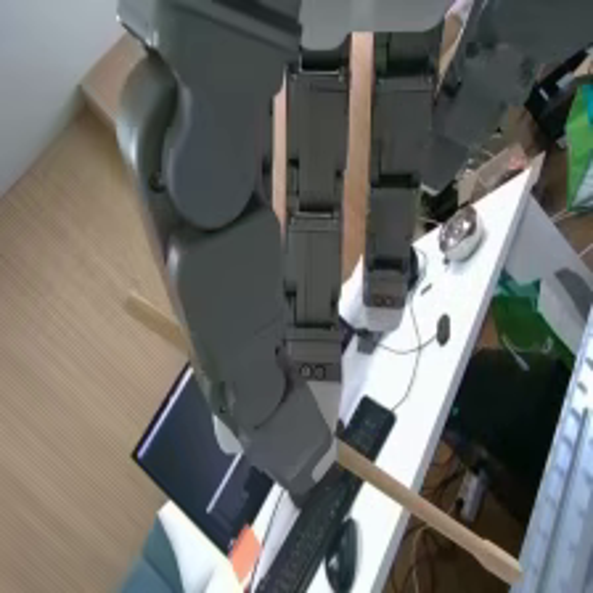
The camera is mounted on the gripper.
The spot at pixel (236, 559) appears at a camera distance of 88cm.
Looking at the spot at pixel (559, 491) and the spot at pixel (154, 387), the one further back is the spot at pixel (154, 387).
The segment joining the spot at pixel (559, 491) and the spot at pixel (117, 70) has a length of 291cm.
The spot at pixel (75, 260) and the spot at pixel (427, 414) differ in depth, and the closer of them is the spot at pixel (427, 414).
